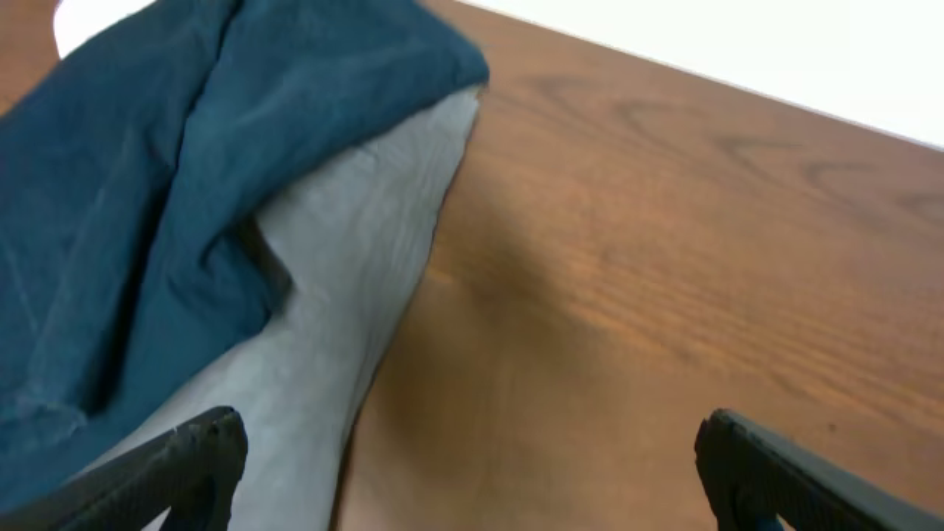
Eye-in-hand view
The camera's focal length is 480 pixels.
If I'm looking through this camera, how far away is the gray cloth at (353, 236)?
320 mm
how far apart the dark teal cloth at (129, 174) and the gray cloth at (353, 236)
126 mm
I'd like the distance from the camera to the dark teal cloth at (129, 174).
245 mm
